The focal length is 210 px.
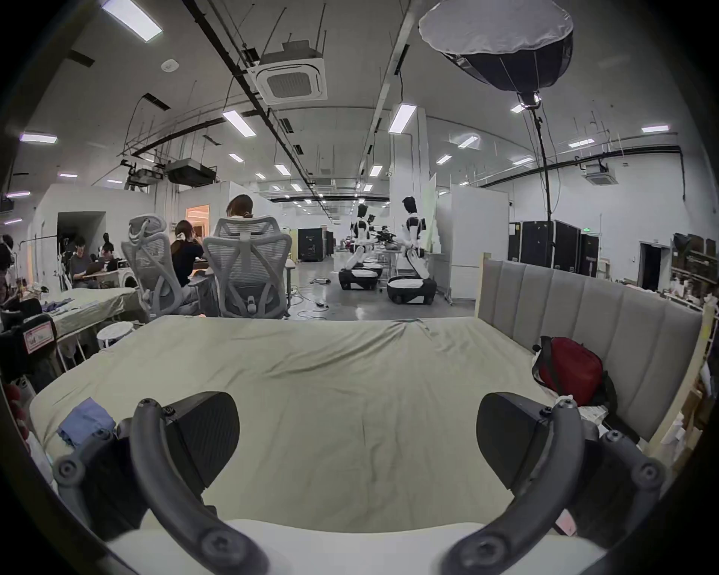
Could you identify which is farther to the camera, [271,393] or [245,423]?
[271,393]

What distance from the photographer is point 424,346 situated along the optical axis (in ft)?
2.695

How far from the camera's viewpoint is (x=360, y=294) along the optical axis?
11.649 ft

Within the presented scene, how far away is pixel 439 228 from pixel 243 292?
3.225 m

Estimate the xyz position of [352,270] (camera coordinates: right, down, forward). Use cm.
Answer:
(-13.1, -29.6, 381.2)

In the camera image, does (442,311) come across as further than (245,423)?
Yes

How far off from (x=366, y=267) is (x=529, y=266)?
3.453 m

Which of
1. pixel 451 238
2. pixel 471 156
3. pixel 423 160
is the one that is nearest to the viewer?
pixel 451 238

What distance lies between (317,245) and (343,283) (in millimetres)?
3905

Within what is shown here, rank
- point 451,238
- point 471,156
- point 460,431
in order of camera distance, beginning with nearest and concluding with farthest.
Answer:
point 460,431 < point 451,238 < point 471,156

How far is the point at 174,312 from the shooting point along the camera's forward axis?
3.833 feet

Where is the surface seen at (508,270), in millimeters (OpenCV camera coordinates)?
(702, -80, 851)

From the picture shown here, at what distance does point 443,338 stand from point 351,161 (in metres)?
7.952

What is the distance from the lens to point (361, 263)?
13.718 feet

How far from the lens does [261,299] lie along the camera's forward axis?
4.007 ft

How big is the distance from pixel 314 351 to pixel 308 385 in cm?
20.1

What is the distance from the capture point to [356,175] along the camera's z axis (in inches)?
294.29

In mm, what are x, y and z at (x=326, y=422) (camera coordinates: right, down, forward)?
(-77, 322, 440)

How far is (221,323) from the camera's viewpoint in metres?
0.967

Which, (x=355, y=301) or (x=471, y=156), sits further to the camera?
(x=471, y=156)

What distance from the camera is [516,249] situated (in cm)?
364.2

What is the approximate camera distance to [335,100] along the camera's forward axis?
14.370 ft

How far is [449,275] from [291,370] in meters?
2.883
